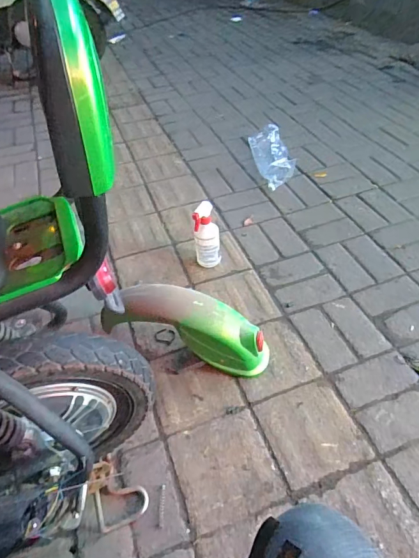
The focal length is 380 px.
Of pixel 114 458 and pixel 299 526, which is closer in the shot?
pixel 299 526

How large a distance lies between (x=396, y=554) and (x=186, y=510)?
37.4cm

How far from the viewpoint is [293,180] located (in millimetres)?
1464

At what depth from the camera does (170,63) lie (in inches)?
101.96

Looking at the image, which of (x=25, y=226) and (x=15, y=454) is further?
(x=15, y=454)

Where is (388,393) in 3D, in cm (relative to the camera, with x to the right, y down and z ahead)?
(40.5, 26.0, 86.9)

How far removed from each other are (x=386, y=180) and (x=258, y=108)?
84.0 centimetres

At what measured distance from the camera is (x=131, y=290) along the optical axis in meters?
0.841

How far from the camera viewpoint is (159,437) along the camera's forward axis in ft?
2.697

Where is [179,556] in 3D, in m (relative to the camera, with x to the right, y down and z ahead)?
(-0.052, 0.488, 0.673)

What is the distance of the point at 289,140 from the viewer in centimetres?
172.5

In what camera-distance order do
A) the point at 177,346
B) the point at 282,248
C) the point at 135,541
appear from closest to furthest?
the point at 135,541, the point at 177,346, the point at 282,248

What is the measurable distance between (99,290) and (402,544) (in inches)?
27.44

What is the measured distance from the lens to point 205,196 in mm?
1449

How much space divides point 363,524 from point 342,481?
2.96 inches

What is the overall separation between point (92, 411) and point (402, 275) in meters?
0.941

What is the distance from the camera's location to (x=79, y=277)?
1.185 ft

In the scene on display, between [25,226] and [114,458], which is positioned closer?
[25,226]

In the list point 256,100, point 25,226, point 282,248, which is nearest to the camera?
point 25,226

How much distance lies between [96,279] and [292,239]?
3.118ft

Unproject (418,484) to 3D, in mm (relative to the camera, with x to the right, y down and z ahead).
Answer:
(402, 396, 739)

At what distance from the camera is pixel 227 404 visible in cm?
87.0

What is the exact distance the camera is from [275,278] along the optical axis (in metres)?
1.144
